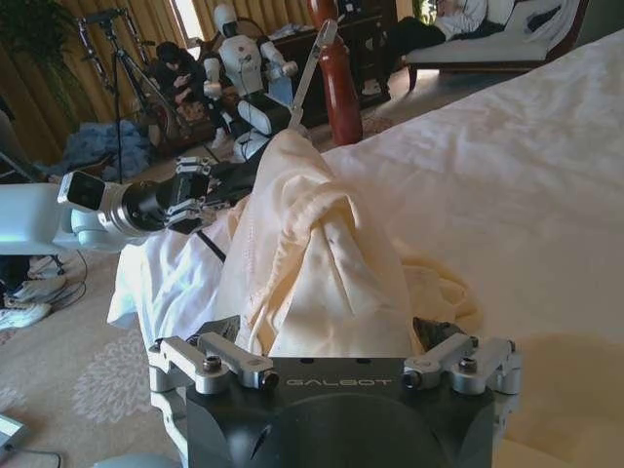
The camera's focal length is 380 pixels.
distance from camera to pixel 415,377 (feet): 0.4
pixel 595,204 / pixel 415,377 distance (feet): 1.9
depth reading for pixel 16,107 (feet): 12.1
